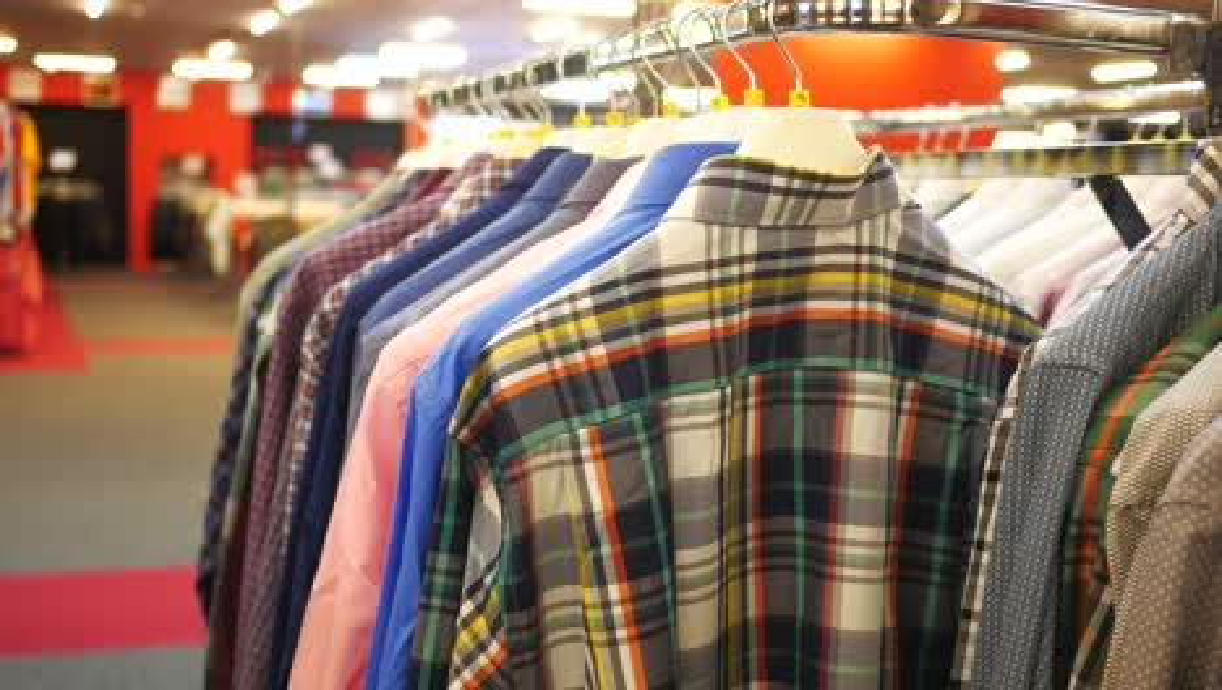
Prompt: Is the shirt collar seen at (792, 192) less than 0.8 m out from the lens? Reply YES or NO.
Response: NO.

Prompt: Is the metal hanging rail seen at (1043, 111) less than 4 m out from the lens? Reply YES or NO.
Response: YES.

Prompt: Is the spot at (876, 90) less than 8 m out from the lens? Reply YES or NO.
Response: YES.

